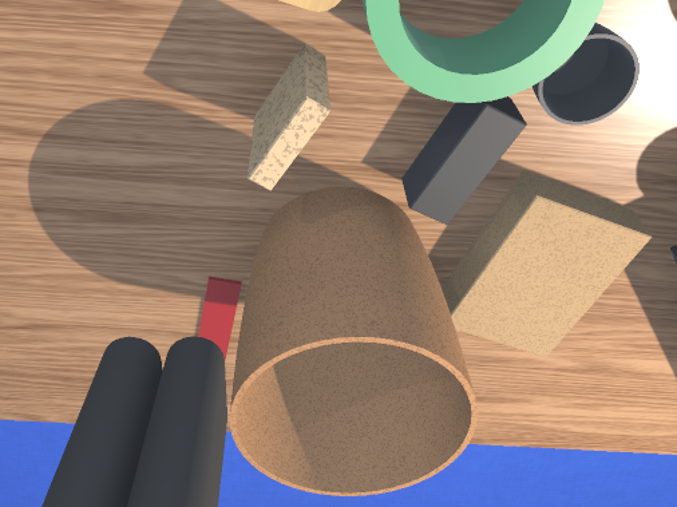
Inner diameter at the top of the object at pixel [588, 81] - 0.044 m
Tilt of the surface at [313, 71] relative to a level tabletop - 90°
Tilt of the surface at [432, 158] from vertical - 0°
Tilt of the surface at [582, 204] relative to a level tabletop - 90°
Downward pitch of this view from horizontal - 52°
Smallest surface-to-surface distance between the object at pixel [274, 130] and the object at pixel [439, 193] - 0.078 m
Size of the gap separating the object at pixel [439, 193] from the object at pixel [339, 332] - 0.012 m
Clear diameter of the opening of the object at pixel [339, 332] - 0.114 m
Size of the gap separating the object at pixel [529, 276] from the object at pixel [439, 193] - 0.035 m
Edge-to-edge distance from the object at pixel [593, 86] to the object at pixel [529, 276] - 0.048 m
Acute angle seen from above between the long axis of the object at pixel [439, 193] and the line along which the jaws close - 63°
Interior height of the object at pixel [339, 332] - 0.130 m
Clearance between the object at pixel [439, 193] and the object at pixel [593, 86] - 0.011 m
